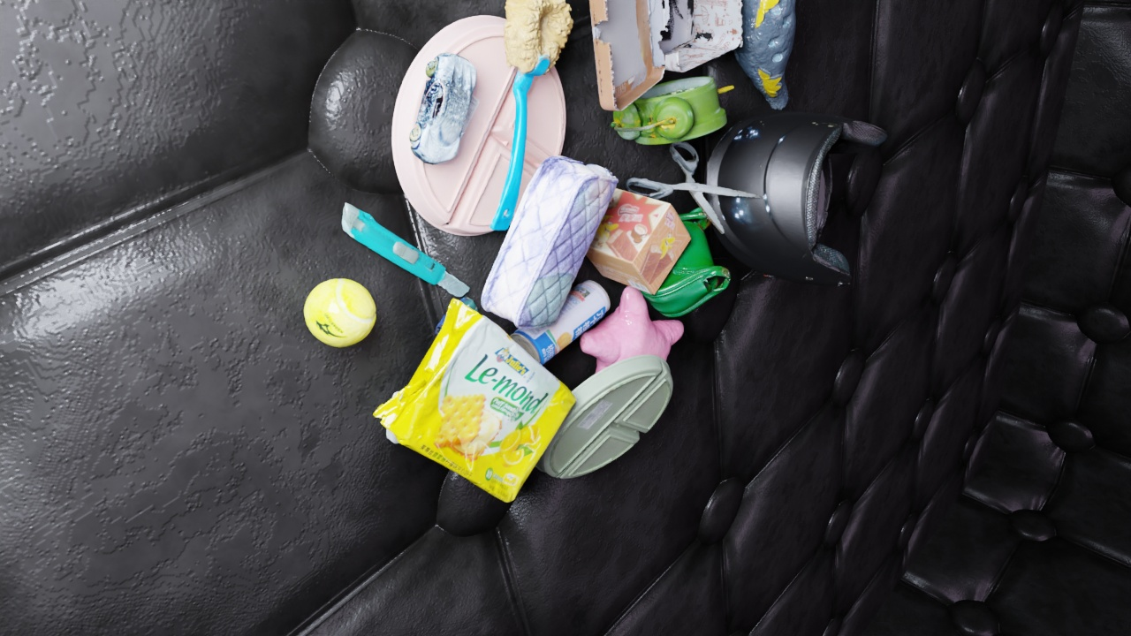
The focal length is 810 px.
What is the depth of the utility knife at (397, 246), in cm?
83.9
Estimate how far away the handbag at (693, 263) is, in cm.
108.2
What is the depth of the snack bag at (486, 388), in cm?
91.5
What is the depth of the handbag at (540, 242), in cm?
91.0
